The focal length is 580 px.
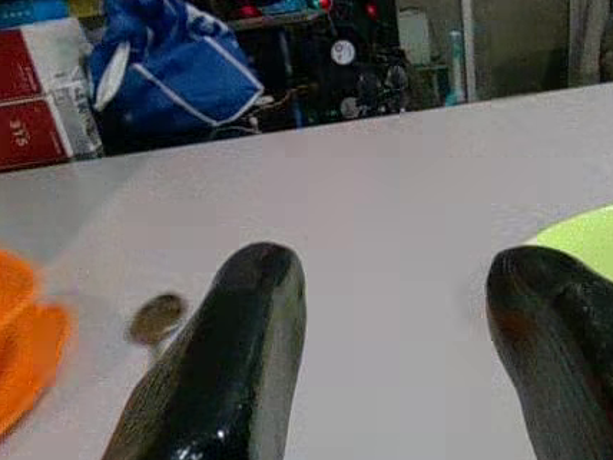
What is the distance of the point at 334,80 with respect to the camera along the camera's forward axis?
1116 millimetres

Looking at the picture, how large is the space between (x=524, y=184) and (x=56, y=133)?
0.723 metres

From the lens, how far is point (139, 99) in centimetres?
94.0

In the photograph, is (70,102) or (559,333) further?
(70,102)

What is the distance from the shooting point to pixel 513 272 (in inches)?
3.60

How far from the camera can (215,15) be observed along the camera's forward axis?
133.3cm

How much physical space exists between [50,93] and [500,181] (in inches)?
27.42

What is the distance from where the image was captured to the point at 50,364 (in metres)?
0.369

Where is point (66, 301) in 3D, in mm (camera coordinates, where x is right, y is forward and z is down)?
(-187, 469, 56)

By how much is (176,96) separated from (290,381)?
2.962 ft

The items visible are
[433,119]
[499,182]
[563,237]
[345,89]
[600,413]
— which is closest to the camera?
[600,413]

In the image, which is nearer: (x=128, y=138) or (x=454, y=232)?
(x=454, y=232)

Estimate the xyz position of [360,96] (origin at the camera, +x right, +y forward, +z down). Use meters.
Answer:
(0.103, 1.109, -0.256)

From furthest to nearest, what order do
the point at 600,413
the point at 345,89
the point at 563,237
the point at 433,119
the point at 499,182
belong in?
1. the point at 345,89
2. the point at 433,119
3. the point at 499,182
4. the point at 563,237
5. the point at 600,413

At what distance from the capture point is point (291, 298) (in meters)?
0.090

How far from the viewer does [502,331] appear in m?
0.100

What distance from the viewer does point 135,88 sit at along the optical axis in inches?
36.81

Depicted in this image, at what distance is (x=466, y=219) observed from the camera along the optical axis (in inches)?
19.07

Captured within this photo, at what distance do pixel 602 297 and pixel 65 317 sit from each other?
0.397m

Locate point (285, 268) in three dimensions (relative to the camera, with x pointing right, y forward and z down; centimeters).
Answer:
(-0.3, 9.0, 0.6)

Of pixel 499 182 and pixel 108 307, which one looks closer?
pixel 108 307

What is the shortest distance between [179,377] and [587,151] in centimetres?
60.6
